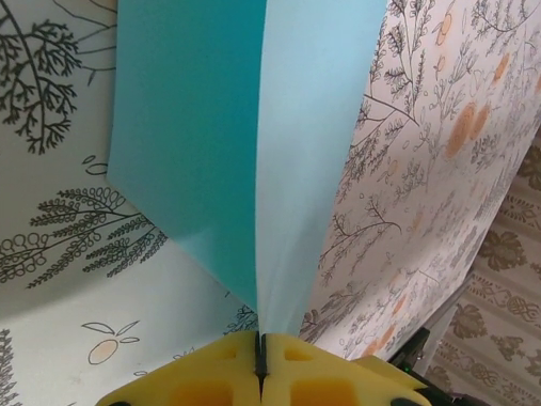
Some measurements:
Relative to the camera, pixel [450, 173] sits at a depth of 31 cm.
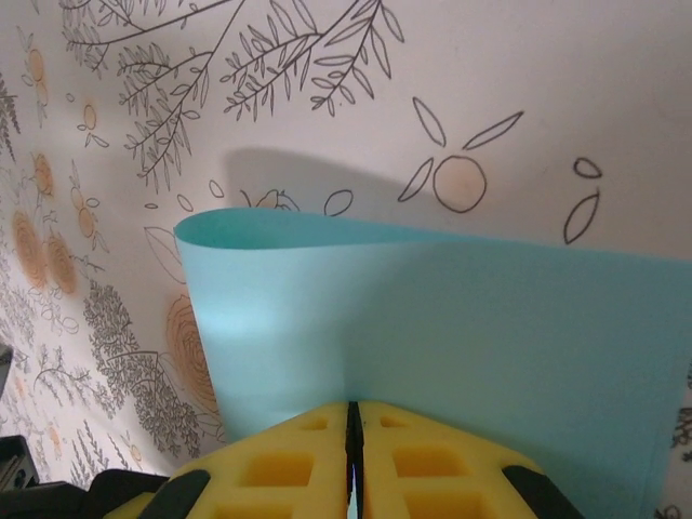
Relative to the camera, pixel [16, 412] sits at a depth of 32 cm.
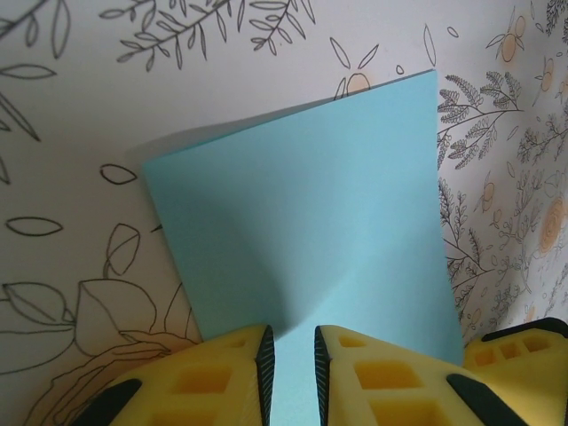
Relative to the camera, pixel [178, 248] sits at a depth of 7 cm.
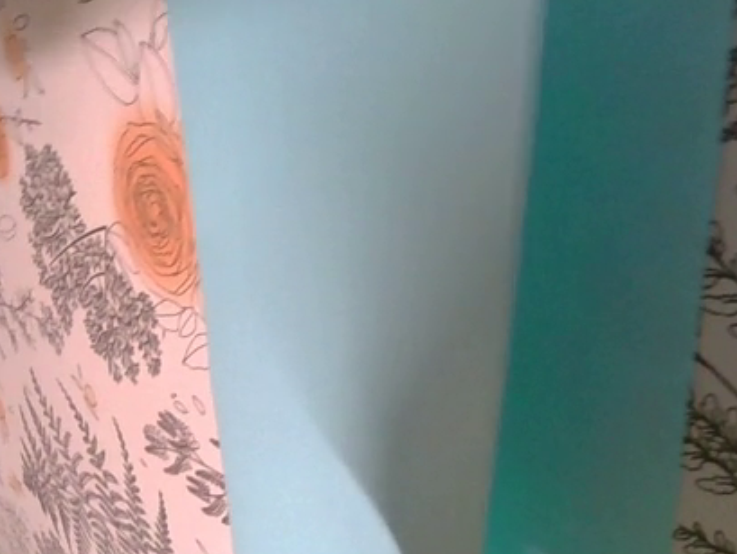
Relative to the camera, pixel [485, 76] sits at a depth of 9 cm.
